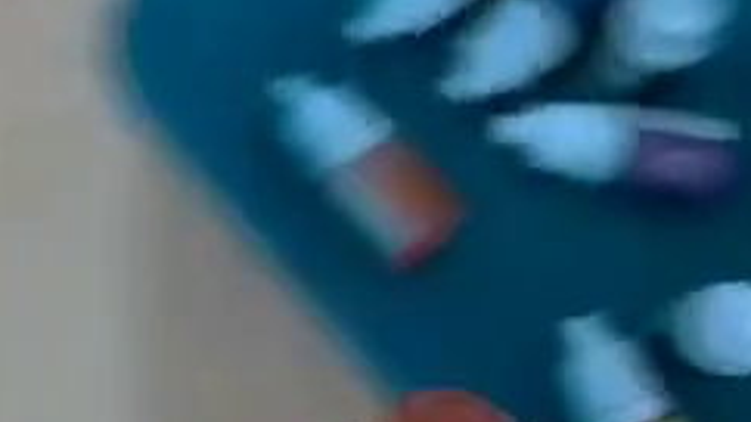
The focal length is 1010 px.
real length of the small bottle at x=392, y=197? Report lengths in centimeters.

5.1 cm

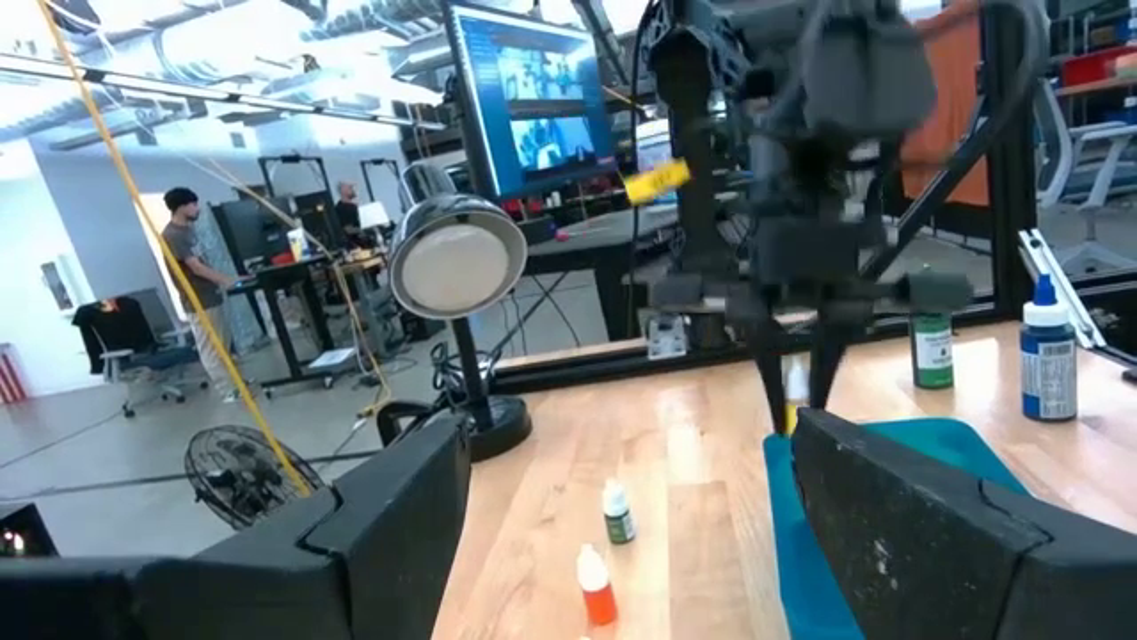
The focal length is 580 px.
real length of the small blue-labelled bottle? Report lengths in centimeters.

11.8 cm

